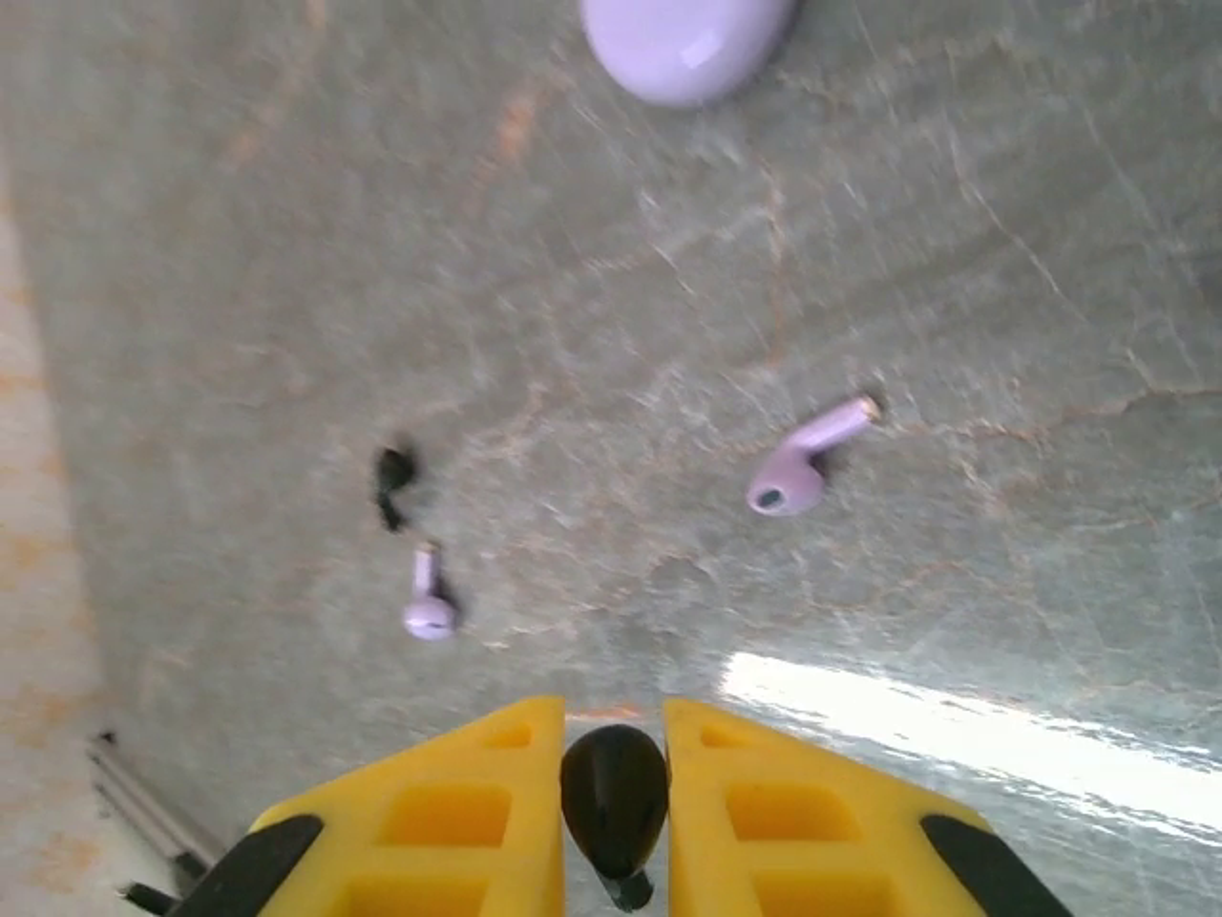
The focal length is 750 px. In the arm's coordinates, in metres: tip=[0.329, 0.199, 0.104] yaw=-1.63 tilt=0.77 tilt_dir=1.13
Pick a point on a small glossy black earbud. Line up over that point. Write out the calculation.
Small glossy black earbud: pixel (615, 799)
Going straight down, the gripper lands at: (896, 563)
Error right in the image ≈ 0.009 m (measured parallel to the ground, though from here the point appears left of the landing spot)
Error up in the image ≈ 0.002 m
Image right, in the arm's axes = (cos(yaw), sin(yaw)) = (cos(-1.63), sin(-1.63)) = (-0.059, -0.998)
Image up, in the arm's axes = (-sin(yaw), cos(yaw)) = (0.998, -0.059)
Move = error right · image right + error up · image up = 0.009 · (-0.059, -0.998) + 0.002 · (0.998, -0.059) = (0.001, -0.009) m
Goal = tip + move = (0.329, 0.199) + (0.001, -0.009) = (0.330, 0.190) m
Distance to move = √(0.001² + (-0.009)²) = 0.009 m
Lined up already (within 0.02 m)? 0.009 < 0.02, so yes
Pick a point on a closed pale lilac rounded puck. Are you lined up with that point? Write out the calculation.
Closed pale lilac rounded puck: pixel (688, 39)
Going straight down, the gripper lands at: (896, 563)
Error right in the image ≈ -0.039 m
Error up in the image ≈ 0.105 m
Image right, in the arm's axes = (cos(yaw), sin(yaw)) = (cos(-1.63), sin(-1.63)) = (-0.059, -0.998)
Image up, in the arm's axes = (-sin(yaw), cos(yaw)) = (0.998, -0.059)
Move = error right · image right + error up · image up = -0.039 · (-0.059, -0.998) + 0.105 · (0.998, -0.059) = (0.107, 0.033) m
Goal = tip + move = (0.329, 0.199) + (0.107, 0.033) = (0.436, 0.232) m
Distance to move = √(0.107² + 0.033²) = 0.112 m
Lined up (within 0.02 m)? 0.112 ≥ 0.02, so no
